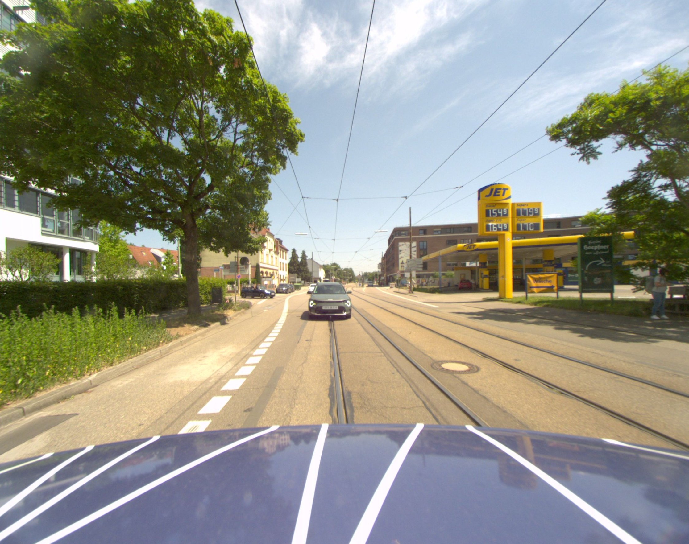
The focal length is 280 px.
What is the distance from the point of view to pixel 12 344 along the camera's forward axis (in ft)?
12.9

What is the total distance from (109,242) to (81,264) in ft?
22.1

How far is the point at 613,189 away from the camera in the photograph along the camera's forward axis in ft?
46.3

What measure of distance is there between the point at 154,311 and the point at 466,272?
159 ft

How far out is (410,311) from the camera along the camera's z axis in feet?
50.1

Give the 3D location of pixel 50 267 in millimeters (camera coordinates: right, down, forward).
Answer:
(-14660, -238, 12960)

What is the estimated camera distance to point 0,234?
1330 centimetres

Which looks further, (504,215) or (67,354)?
(504,215)

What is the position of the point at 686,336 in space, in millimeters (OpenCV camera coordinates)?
(9443, 1821, 8436)

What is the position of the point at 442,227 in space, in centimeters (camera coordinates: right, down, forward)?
(2719, -1235, 8248)

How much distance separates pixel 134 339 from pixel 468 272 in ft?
171

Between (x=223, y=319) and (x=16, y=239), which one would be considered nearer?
(x=223, y=319)

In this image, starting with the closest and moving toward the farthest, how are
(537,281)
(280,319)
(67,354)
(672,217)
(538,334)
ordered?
(67,354)
(538,334)
(280,319)
(672,217)
(537,281)

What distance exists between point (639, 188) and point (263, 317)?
62.4 feet

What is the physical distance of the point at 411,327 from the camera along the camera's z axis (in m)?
10.0

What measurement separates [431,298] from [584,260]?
14506 mm

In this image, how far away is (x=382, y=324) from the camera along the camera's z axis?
35.9 ft

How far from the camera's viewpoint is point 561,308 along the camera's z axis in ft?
47.5

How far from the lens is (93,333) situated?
195 inches

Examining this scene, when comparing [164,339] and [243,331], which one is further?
[243,331]

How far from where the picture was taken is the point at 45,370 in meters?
3.84

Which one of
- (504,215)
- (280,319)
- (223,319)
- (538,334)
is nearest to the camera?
(538,334)

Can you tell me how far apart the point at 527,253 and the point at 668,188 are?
2964cm
